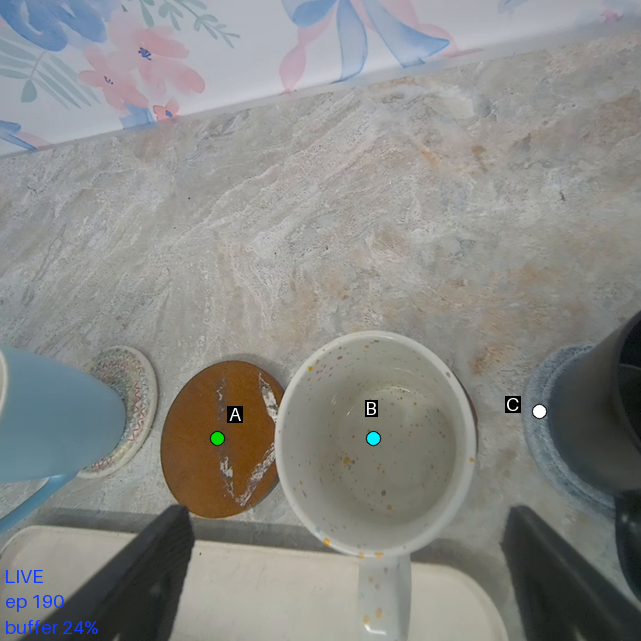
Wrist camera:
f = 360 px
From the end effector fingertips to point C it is 18.9cm.
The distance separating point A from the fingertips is 21.1cm.
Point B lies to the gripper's right.
